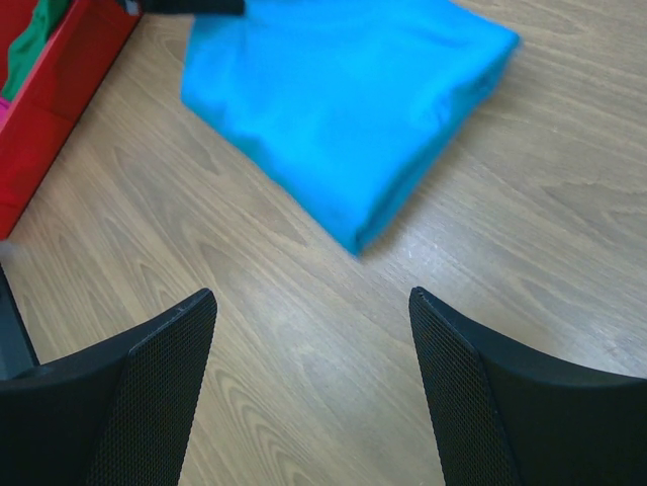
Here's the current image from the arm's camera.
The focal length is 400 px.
Forward distance along the approach axis, fingertips to the fabric at pixel x=342, y=95? around 8.1 inches
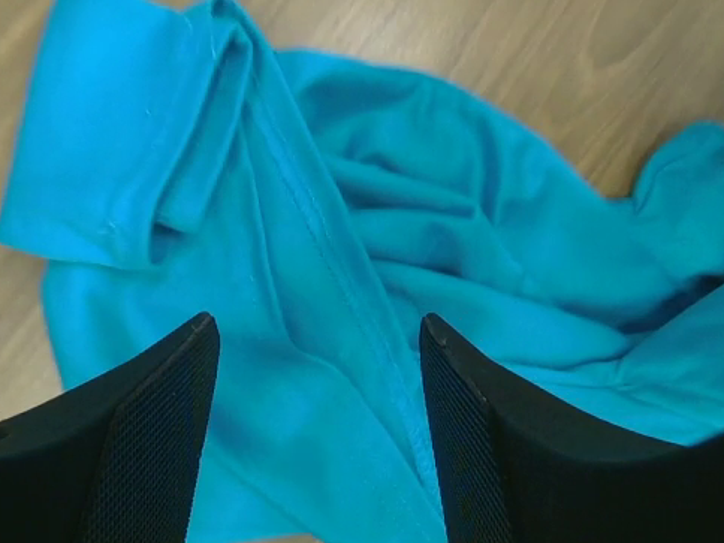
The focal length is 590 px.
Forward distance along the approach axis, fingertips to the turquoise cloth at pixel x=314, y=199? around 2.6 inches
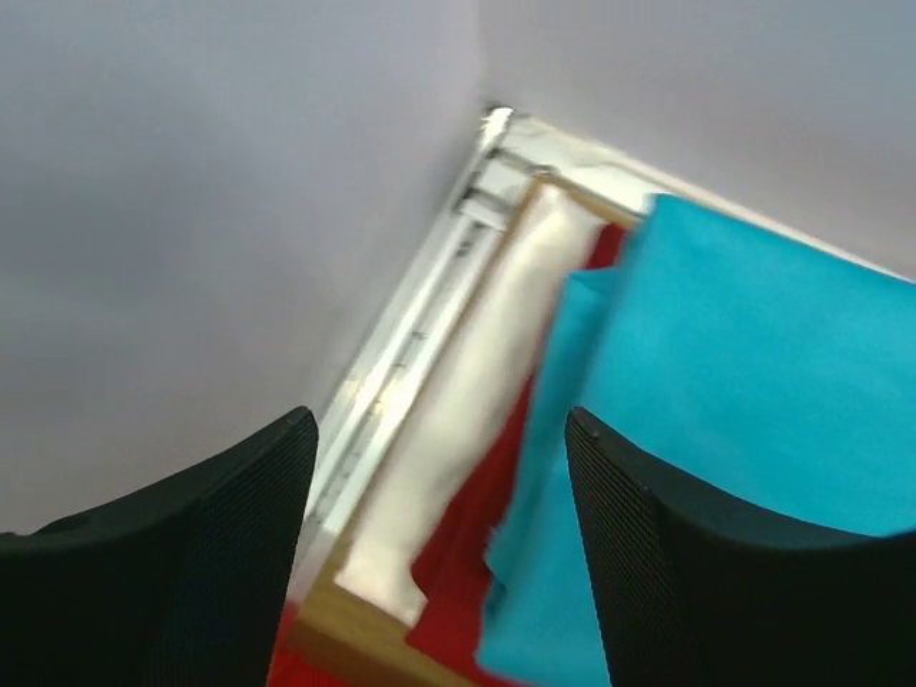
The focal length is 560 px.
Forward distance along the approach axis, fingertips to the fabric at pixel x=460, y=414? around 2.6 inches
